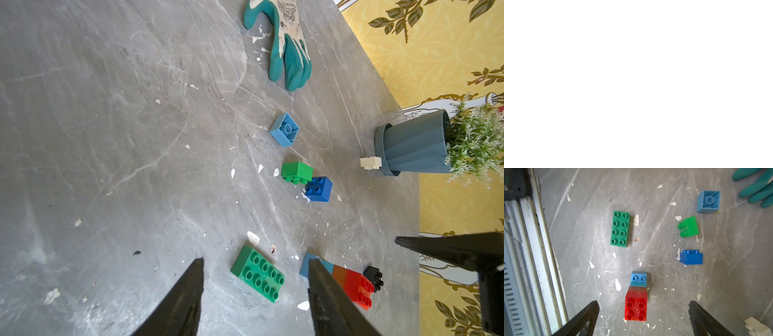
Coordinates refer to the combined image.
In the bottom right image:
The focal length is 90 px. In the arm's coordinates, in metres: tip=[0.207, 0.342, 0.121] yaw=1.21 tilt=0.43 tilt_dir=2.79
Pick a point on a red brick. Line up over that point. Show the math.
Red brick: at (636, 308)
Going straight down, the gripper lands at: (642, 279)
Gap right in the picture ≈ -0.009 m
Gap up in the picture ≈ -0.025 m
Picture right, in the arm's axes = (cos(yaw), sin(yaw)) = (cos(1.21), sin(1.21)) = (0.353, 0.936)
Picture up, in the arm's axes = (-sin(yaw), cos(yaw)) = (-0.936, 0.353)
Move = gap right · picture right + gap up · picture up = -0.009 · (0.353, 0.936) + (-0.025) · (-0.936, 0.353) = (0.020, -0.017) m
Target = tip + move = (0.207, 0.342) + (0.020, -0.017) = (0.227, 0.325) m
Distance to move = √(0.020² + (-0.017)²) = 0.026 m
Lined up already (within 0.02 m)? 0.026 ≥ 0.02, so no
